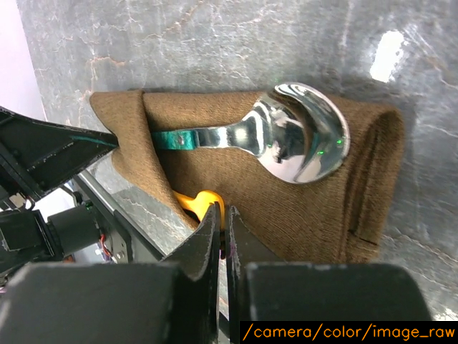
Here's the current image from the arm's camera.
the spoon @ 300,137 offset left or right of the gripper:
1.1 inches to the right
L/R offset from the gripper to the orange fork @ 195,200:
0.7 inches to the left
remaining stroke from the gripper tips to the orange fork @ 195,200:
0.6 inches
